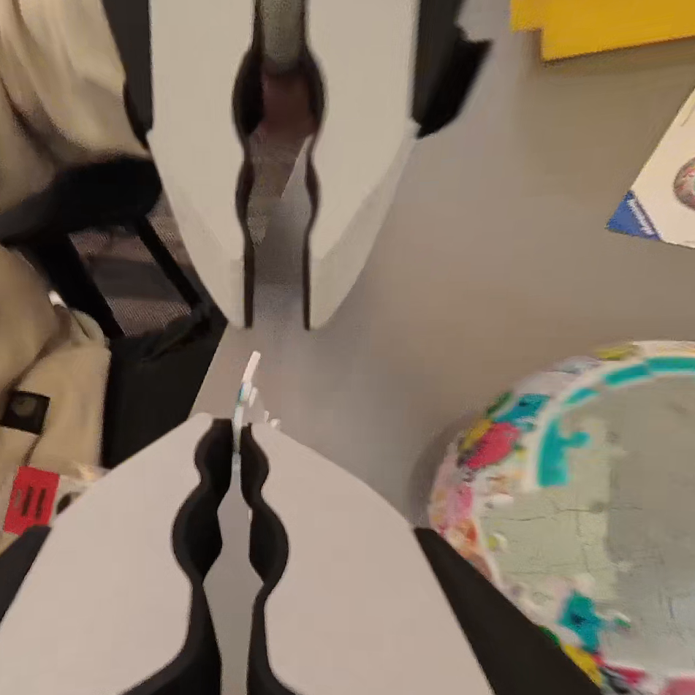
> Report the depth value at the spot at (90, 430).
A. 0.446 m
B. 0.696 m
A.
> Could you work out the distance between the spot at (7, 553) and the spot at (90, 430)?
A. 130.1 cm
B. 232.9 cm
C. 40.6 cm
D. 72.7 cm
C.
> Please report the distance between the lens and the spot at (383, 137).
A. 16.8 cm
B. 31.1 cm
A.
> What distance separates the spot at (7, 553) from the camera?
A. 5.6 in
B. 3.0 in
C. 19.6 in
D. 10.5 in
B.
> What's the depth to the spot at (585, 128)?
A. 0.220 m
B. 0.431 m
B.
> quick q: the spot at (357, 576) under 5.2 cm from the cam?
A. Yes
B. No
B.
